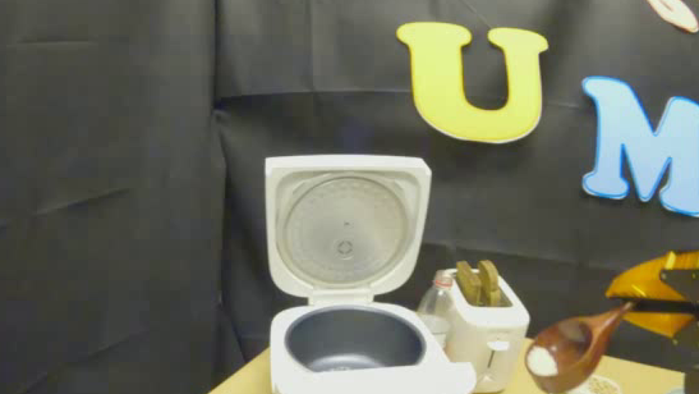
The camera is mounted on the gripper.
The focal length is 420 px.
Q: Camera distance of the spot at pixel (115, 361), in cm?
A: 78.8 centimetres
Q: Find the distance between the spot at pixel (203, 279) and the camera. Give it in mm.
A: 1098 millimetres
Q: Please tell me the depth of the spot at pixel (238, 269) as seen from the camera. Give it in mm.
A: 1187 millimetres
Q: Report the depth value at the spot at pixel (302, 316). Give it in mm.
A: 631 millimetres
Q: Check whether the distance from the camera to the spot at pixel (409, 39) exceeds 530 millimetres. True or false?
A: true
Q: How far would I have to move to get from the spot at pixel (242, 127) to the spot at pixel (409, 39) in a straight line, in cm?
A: 55.5 centimetres
